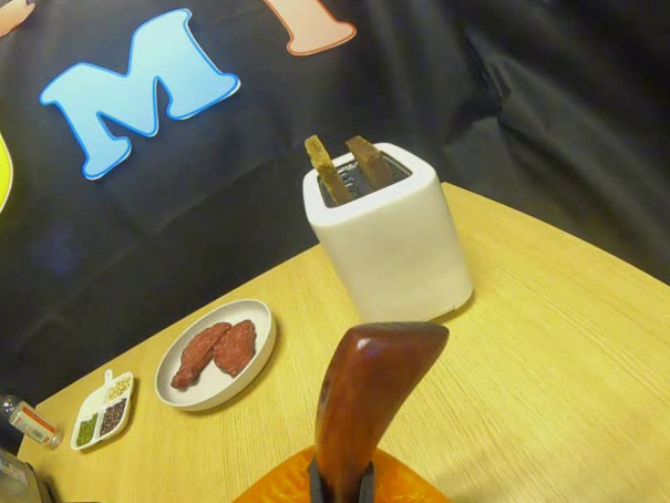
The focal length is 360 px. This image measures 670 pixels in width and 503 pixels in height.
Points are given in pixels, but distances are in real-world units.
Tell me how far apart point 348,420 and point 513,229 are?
16.02 inches

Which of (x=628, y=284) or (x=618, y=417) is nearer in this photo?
(x=618, y=417)

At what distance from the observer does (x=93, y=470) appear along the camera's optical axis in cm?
33.0

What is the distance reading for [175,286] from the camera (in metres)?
0.70

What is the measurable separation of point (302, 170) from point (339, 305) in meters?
0.40

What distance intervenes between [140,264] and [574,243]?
75.3 centimetres

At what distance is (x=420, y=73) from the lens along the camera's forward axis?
0.70 m

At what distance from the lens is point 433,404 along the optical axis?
261 mm

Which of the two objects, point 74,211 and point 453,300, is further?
point 74,211

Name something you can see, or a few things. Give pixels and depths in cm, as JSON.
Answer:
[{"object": "white square holder", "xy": [392, 237], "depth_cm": 29.2}]

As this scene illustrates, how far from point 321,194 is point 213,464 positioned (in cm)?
33.5

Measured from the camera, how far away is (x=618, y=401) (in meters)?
0.17

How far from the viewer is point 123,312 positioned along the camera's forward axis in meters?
0.67

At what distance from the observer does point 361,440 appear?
89mm

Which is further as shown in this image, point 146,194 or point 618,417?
point 146,194

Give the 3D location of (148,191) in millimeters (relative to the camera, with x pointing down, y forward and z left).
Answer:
(-148, 637, 369)

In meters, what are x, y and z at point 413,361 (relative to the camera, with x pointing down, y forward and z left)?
(0.032, 0.087, -0.020)

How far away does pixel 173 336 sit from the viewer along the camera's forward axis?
576 mm
